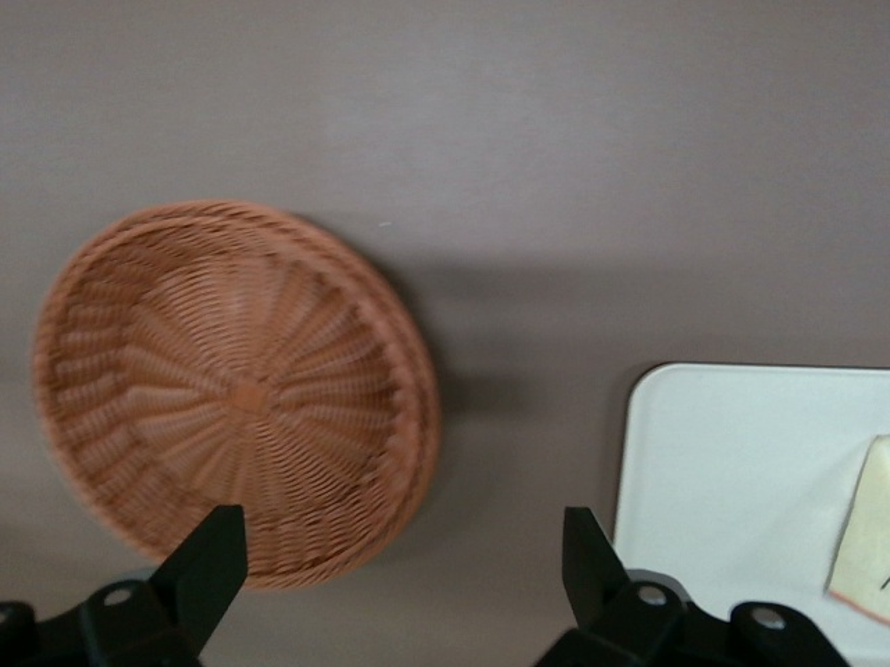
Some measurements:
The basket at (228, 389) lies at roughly 0.417 m from the camera.
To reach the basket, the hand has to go left.
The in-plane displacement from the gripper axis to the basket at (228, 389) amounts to 0.157 m left and 0.028 m down.
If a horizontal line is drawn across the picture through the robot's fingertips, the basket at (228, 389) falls above it.
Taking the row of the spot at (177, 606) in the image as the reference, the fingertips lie above it.
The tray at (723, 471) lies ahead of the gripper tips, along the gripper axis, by 0.246 m.
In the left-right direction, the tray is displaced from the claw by 0.230 m right.
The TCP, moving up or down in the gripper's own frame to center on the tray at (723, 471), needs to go 0.093 m down.
